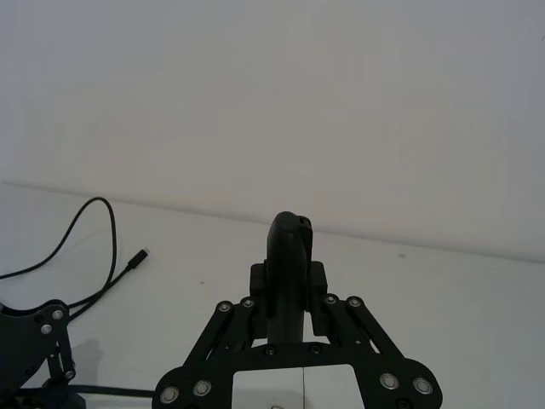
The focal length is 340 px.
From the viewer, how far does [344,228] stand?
1.900ft

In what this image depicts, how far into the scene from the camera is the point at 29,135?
606 mm

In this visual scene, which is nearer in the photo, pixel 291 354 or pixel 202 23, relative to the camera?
pixel 291 354

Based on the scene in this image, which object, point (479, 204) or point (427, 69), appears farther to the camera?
point (479, 204)

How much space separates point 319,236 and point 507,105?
1.042 ft

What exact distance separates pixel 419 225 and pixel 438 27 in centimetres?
29.2

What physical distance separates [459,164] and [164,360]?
1.537 feet

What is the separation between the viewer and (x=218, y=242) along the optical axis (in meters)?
0.52

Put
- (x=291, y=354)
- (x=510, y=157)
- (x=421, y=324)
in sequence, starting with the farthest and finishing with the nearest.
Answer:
(x=510, y=157) → (x=421, y=324) → (x=291, y=354)

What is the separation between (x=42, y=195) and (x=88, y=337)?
1.221 feet

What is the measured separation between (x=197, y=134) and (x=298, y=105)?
17.2cm

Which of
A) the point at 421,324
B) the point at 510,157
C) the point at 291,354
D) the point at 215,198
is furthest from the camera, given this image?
the point at 215,198

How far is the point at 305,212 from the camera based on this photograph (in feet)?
1.90

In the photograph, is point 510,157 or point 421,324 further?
point 510,157

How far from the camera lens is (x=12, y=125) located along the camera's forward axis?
1.973 feet

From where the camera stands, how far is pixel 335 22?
0.43 metres

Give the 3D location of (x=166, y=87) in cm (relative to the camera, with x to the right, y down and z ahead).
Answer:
(-16.6, -18.1, 51.3)

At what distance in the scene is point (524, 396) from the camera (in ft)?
1.09

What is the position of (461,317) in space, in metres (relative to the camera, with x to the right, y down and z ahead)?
(0.237, 0.143, 0.420)

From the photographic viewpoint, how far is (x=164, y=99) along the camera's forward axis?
52.4 cm

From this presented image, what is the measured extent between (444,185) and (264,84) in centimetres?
31.0

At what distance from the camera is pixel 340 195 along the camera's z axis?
21.63 inches

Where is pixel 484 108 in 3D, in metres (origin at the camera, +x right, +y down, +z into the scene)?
(0.282, -0.129, 0.446)
